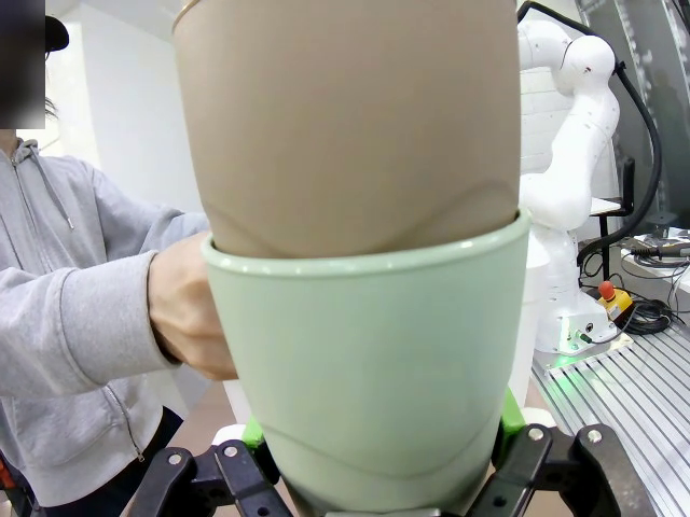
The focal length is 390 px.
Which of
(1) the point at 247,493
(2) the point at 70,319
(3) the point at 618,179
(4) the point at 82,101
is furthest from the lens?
(3) the point at 618,179

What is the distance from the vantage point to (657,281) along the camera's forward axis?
2.625 ft

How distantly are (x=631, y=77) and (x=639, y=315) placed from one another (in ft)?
9.79

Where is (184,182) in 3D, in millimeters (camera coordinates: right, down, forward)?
(-1169, -605, 2611)

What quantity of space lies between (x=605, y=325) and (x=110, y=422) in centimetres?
101.3

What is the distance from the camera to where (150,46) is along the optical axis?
7.288ft

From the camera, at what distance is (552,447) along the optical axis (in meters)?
0.09

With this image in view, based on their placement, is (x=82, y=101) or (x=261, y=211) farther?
(x=82, y=101)

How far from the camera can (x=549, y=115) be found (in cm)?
325.4

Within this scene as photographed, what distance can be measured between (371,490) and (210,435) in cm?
59.4

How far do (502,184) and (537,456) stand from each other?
0.217ft

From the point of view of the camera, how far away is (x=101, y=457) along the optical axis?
478mm

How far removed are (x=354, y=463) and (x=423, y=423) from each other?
1.8 cm

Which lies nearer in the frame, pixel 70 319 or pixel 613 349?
pixel 70 319

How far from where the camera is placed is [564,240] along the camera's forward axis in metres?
0.74

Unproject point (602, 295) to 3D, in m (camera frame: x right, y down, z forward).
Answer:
(0.635, 0.072, 0.832)

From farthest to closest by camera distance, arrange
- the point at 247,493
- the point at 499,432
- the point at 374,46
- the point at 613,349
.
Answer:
the point at 613,349 > the point at 499,432 > the point at 247,493 > the point at 374,46

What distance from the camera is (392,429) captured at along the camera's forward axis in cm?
7.2

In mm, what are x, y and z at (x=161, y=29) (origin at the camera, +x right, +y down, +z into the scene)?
(-1335, -1701, 2218)

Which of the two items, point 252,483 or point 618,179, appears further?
point 618,179

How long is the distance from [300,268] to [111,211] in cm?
63.1

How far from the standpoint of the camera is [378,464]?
0.249 ft

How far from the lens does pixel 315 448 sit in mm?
77
